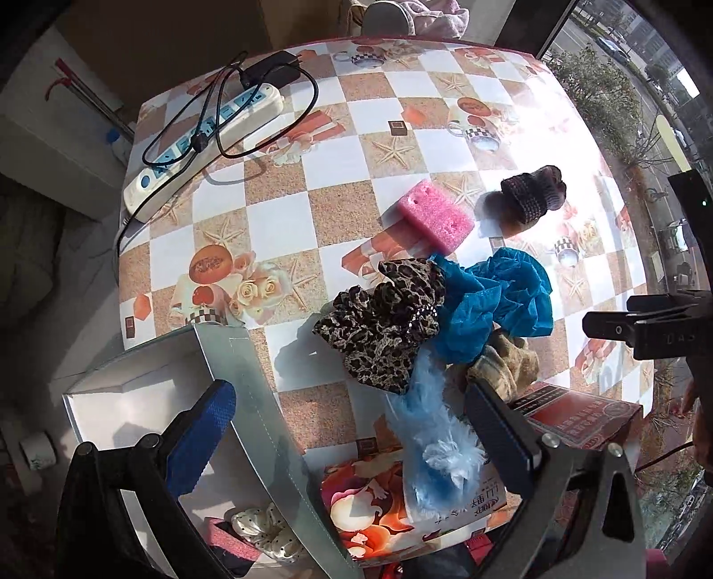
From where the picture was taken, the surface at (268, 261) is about 25.7 centimeters away.
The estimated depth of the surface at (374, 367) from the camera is 20.7 centimeters.
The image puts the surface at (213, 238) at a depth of 25.9 centimeters.
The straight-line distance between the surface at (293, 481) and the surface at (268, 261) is 20.2 centimeters.
